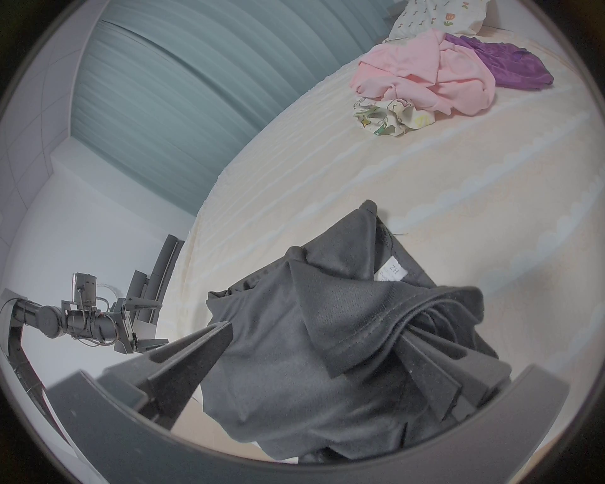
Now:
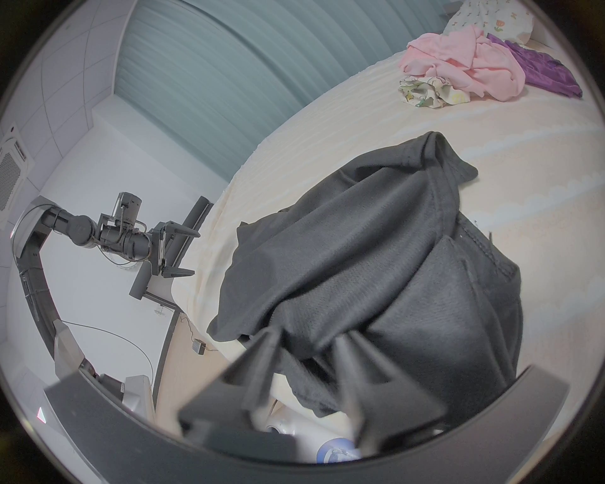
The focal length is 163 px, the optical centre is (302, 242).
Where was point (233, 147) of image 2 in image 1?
[194, 180]
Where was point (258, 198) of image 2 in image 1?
[223, 250]
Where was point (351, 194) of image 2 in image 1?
[316, 287]
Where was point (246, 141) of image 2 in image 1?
[206, 172]
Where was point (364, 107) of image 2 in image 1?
[318, 137]
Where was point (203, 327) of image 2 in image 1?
[198, 396]
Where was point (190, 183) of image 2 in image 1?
[156, 222]
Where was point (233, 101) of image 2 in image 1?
[188, 134]
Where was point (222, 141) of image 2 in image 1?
[182, 175]
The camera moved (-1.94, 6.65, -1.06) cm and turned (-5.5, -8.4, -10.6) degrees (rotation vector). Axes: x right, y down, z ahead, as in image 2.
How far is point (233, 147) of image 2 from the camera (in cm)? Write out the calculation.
Match in image 1: (194, 180)
Lens distortion: too large to triangulate
Estimated depth ≈ 183.7 cm
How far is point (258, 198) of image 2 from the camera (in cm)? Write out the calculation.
Match in image 1: (223, 250)
Lens distortion: small
Corrected for the turn = (223, 250) rotated by (5.5, 8.4, 10.6) degrees = (252, 223)
Disparity in y = 223 - 198 = 25 px
Pixels from centre = 223 - 242 = -19 px
Depth = (focal length · move down - pixels from centre · move ahead) / disparity = (163 · 6.65 - (-19) · (-1.06)) / 25 = (1083.95 - 20.14) / 25 = 1063.81 / 25 = 42.6 cm
